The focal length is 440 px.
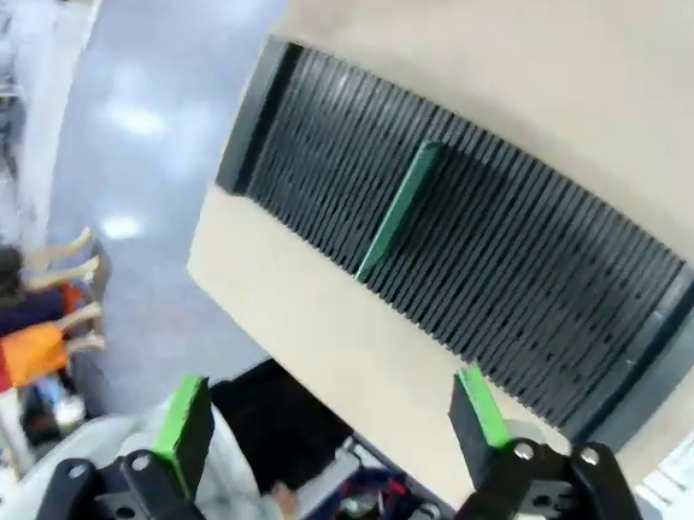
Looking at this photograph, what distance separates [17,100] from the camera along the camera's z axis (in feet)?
9.938

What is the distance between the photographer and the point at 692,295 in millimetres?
244

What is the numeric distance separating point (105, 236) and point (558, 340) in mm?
2499

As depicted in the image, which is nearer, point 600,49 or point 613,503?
point 613,503

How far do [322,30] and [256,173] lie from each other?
0.555 feet

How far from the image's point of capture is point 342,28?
39.9 cm

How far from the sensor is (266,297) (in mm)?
497

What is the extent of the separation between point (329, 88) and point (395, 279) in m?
0.191

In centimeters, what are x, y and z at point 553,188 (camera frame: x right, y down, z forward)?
(15.6, -5.4, 30.3)

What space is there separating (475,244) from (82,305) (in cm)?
282.9

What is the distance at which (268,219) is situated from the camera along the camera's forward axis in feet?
1.580

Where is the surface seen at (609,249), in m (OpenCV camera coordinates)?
(0.194, -0.007, 0.284)

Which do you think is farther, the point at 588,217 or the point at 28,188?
the point at 28,188

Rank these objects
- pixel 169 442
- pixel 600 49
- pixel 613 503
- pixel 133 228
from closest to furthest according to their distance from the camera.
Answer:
pixel 613 503 < pixel 169 442 < pixel 600 49 < pixel 133 228

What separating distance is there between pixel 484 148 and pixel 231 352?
163.8 centimetres

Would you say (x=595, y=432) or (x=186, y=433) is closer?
(x=186, y=433)

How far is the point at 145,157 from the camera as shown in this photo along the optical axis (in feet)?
6.399

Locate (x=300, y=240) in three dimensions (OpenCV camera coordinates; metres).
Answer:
(-0.049, -0.021, 0.460)

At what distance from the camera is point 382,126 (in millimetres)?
371

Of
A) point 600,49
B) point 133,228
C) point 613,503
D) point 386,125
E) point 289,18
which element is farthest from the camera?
point 133,228

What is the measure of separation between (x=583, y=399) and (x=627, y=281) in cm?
10.1

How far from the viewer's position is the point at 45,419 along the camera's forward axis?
2.216m

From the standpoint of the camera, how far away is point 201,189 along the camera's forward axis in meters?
1.752
